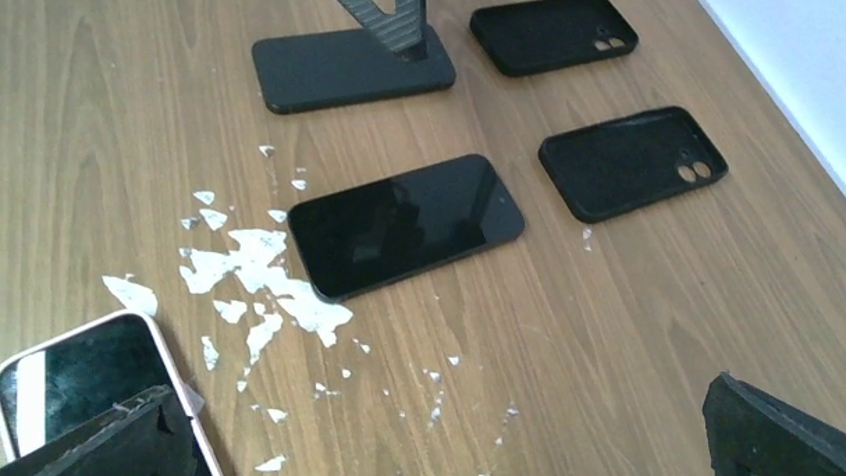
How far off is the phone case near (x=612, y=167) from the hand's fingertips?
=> Distance is 14.1 inches.
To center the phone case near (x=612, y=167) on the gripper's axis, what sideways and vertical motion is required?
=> Go 5.0 inches to the right and 2.8 inches down.
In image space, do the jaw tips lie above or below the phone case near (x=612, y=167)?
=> The jaw tips appear below the phone case near (x=612, y=167) in the frame.
